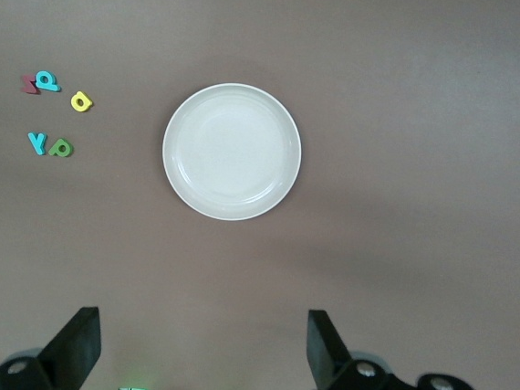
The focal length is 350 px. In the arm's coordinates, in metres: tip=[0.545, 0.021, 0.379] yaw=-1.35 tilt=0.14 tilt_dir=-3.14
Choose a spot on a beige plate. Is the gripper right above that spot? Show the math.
Beige plate: at (233, 151)
Going straight down, the gripper lands at: (228, 165)
Offset right in the image ≈ 0.007 m
Offset up in the image ≈ 0.022 m
Image right, in the arm's axes = (cos(yaw), sin(yaw)) = (cos(-1.35), sin(-1.35)) = (0.219, -0.976)
Image up, in the arm's axes = (-sin(yaw), cos(yaw)) = (0.976, 0.219)
Move = offset right * image right + offset up * image up = 0.007 * (0.219, -0.976) + 0.022 * (0.976, 0.219) = (0.023, -0.002) m
Target = tip + move = (0.545, 0.021) + (0.023, -0.002) = (0.568, 0.019) m
Distance to move = sqrt(0.023^2 + (-0.002)^2) = 0.023 m
Lined up (within 0.02 m)? 0.023 >= 0.02, so no
